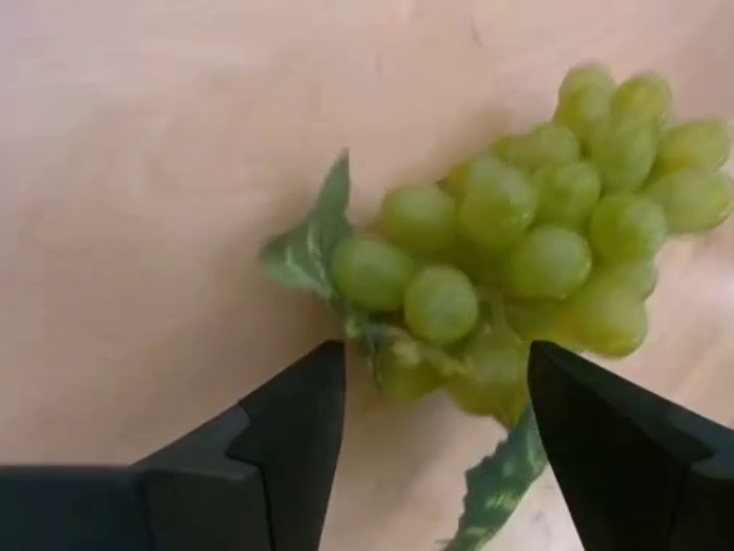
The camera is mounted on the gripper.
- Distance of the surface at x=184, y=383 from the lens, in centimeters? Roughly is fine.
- ~11 centimeters.
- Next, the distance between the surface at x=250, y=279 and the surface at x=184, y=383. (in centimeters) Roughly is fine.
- ~3 centimeters.
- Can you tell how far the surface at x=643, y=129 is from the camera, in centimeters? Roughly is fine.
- ~12 centimeters.
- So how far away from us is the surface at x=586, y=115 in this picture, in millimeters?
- ~126 millimeters.
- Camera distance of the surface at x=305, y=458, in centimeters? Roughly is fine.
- ~8 centimeters.
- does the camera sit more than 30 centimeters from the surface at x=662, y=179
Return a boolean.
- False
